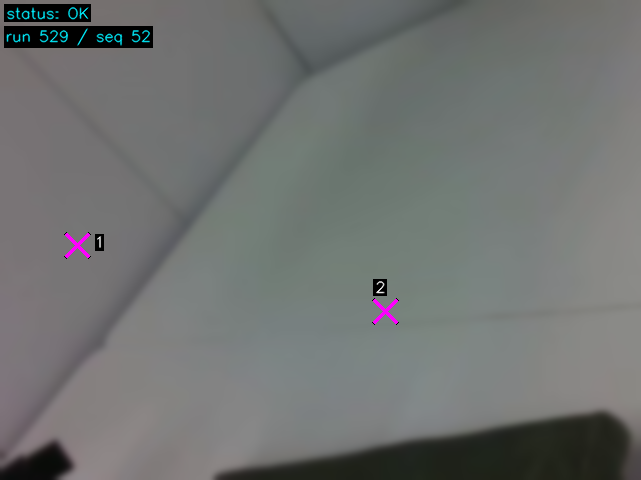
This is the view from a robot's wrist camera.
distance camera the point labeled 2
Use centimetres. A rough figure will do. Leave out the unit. 51
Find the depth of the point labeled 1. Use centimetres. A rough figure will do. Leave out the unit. 86
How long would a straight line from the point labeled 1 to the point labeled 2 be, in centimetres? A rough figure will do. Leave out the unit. 51
